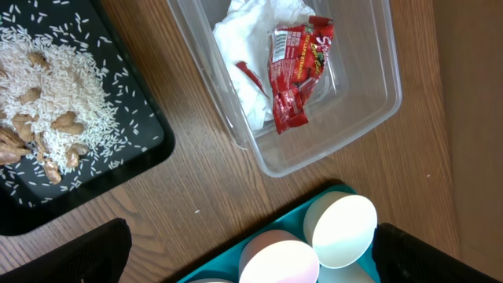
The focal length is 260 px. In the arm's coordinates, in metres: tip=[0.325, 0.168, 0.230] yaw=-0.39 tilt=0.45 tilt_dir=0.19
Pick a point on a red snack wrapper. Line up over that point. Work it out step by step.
Red snack wrapper: pixel (301, 42)
Spot straight below the gripper: (178, 130)
Error right in the picture ~ 0.123 m
Error up in the picture ~ 0.099 m
Picture right, in the arm's axes = (cos(yaw), sin(yaw)) = (cos(-0.39), sin(-0.39)) = (0.925, -0.380)
Picture up, in the arm's axes = (-sin(yaw), cos(yaw)) = (0.380, 0.925)
Move = error right * picture right + error up * picture up = 0.123 * (0.925, -0.380) + 0.099 * (0.380, 0.925) = (0.151, 0.045) m
Goal = tip + move = (0.325, 0.168) + (0.151, 0.045) = (0.476, 0.213) m
Distance to move = sqrt(0.151**2 + 0.045**2) = 0.158 m
Already lined up (within 0.02 m)? 0.158 >= 0.02, so no
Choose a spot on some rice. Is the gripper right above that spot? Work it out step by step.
Rice: pixel (74, 93)
Spot straight below the gripper: (178, 130)
Error right in the picture ~ -0.103 m
Error up in the picture ~ 0.044 m
Picture right, in the arm's axes = (cos(yaw), sin(yaw)) = (cos(-0.39), sin(-0.39)) = (0.925, -0.380)
Picture up, in the arm's axes = (-sin(yaw), cos(yaw)) = (0.380, 0.925)
Move = error right * picture right + error up * picture up = -0.103 * (0.925, -0.380) + 0.044 * (0.380, 0.925) = (-0.079, 0.080) m
Goal = tip + move = (0.325, 0.168) + (-0.079, 0.080) = (0.246, 0.248) m
Distance to move = sqrt((-0.079)**2 + 0.080**2) = 0.112 m
Lined up (within 0.02 m)? 0.112 >= 0.02, so no
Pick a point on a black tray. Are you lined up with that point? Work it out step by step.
Black tray: pixel (48, 201)
Spot straight below the gripper: (178, 130)
Error right in the picture ~ -0.142 m
Error up in the picture ~ -0.072 m
Picture right, in the arm's axes = (cos(yaw), sin(yaw)) = (cos(-0.39), sin(-0.39)) = (0.925, -0.380)
Picture up, in the arm's axes = (-sin(yaw), cos(yaw)) = (0.380, 0.925)
Move = error right * picture right + error up * picture up = -0.142 * (0.925, -0.380) + (-0.072) * (0.380, 0.925) = (-0.159, -0.013) m
Goal = tip + move = (0.325, 0.168) + (-0.159, -0.013) = (0.166, 0.155) m
Distance to move = sqrt((-0.159)**2 + (-0.013)**2) = 0.160 m
Lined up (within 0.02 m)? 0.160 >= 0.02, so no
